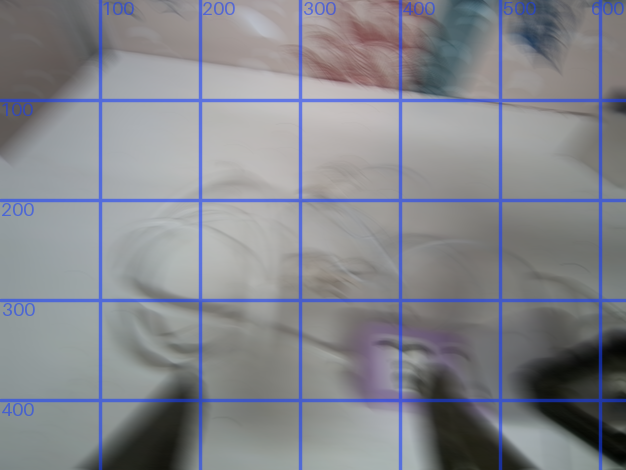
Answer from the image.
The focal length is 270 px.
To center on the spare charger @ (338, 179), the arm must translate right.
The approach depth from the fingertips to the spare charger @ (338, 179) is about 214 mm.
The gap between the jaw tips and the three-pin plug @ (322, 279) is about 133 mm.
